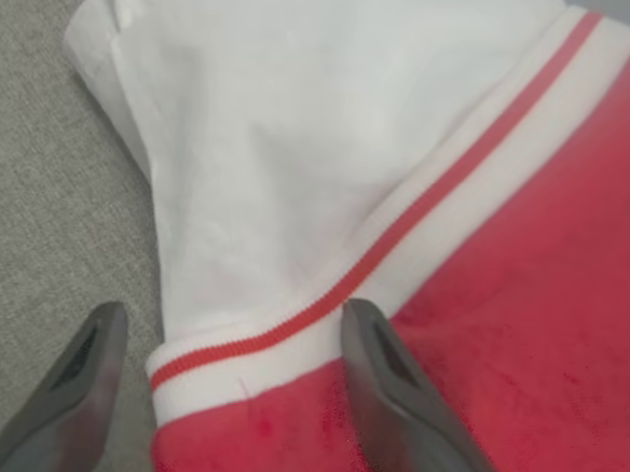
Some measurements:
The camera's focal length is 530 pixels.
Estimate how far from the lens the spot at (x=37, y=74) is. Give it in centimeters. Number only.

15

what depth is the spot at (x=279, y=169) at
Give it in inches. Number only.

4

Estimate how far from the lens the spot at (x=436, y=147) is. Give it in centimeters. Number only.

11

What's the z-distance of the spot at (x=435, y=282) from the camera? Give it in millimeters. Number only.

104

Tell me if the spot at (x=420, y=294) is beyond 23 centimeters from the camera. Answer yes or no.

no

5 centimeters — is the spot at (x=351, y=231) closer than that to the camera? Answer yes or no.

no

